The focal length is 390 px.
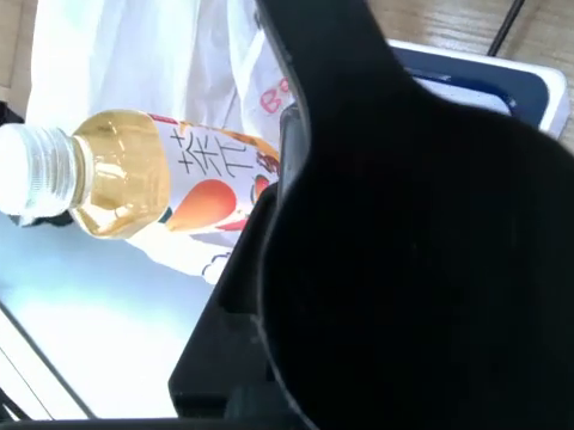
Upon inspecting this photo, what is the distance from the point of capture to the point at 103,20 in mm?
288

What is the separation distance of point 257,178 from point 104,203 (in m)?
0.090

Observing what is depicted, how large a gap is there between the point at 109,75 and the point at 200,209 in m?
0.163

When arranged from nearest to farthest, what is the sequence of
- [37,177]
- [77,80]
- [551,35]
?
[37,177], [551,35], [77,80]

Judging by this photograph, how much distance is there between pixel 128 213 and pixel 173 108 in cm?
17.0

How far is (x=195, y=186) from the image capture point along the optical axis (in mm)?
206

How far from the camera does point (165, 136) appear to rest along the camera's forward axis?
0.203 metres

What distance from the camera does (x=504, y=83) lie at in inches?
6.96

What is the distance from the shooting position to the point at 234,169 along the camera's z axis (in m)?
0.232

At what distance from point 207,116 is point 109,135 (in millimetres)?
155

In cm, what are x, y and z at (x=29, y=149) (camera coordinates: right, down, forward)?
(-10.4, -2.6, 16.5)

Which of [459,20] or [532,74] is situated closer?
[532,74]

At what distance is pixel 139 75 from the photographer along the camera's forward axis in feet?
1.025

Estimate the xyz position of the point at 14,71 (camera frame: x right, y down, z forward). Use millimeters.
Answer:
(-381, -203, 572)

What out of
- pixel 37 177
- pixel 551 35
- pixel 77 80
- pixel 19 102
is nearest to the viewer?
pixel 37 177

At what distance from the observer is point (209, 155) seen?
22.0 cm

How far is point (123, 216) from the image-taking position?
7.32 inches

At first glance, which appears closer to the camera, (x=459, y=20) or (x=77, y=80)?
(x=459, y=20)

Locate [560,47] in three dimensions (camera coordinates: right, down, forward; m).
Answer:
(0.147, -0.091, 0.198)

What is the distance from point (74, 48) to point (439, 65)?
0.251 m

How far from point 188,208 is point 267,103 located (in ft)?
0.444

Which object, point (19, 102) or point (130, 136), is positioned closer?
point (130, 136)

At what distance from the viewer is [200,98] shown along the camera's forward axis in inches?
13.08
